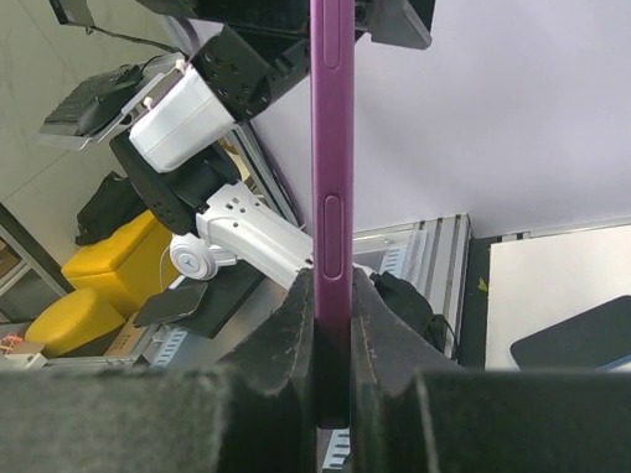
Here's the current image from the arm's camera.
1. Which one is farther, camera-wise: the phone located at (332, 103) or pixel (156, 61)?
pixel (156, 61)
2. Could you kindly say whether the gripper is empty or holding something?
Holding something
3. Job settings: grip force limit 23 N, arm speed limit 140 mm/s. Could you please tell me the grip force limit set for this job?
23 N
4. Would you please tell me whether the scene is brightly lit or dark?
Fairly brightly lit
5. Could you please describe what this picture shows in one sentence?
A gripper holds a long purple object upright in front of a white and black robot arm, with yellow items, a keyboard and metal framing in the background.
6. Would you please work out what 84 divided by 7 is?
12
